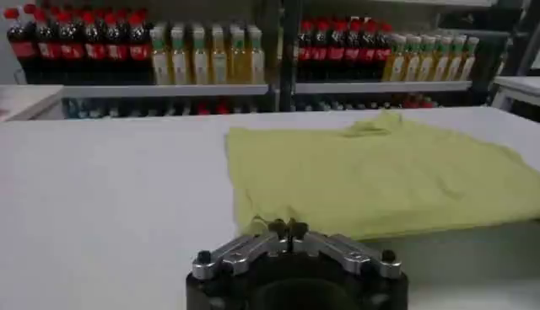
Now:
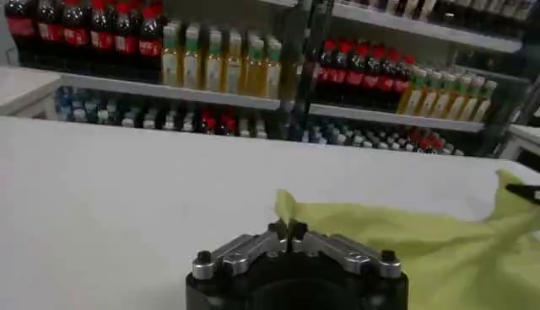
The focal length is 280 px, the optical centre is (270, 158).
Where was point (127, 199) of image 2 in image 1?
[128, 167]
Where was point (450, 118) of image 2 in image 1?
[436, 79]
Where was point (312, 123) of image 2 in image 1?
[304, 103]
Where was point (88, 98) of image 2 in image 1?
[92, 107]
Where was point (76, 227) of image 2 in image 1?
[89, 188]
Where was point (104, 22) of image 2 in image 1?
[95, 34]
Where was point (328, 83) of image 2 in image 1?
[311, 62]
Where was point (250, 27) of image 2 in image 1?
[231, 20]
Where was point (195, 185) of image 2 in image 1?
[184, 153]
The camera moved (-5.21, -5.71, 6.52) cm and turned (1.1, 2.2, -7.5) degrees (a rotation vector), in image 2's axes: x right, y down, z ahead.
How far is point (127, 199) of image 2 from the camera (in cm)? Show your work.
Same point in image 1: (128, 167)
Lens distortion: small
With the camera's turn undone = (128, 167) rotated by (-1.1, -2.2, 7.5) degrees = (114, 153)
Parallax in y = 153 - 199 = -46 px
Pixels from centre = 153 - 158 = -5 px
Depth = (focal length * move down - pixels from centre * move ahead) / parallax = (280 * (-5.71) - (-5) * 6.52) / (-46) = (-1598.8 - (-32.6)) / (-46) = -1566.2 / (-46) = 34.0 cm
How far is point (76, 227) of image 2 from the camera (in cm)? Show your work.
Same point in image 1: (89, 188)
Lens distortion: small
With the camera's turn undone = (89, 188) rotated by (-1.1, -2.2, 7.5) degrees = (70, 169)
Parallax in y = 169 - 227 = -58 px
Pixels from centre = 169 - 158 = 11 px
Depth = (focal length * move down - pixels from centre * move ahead) / parallax = (280 * (-5.71) - 11 * 6.52) / (-58) = (-1598.8 - 71.72) / (-58) = -1670.52 / (-58) = 28.8 cm
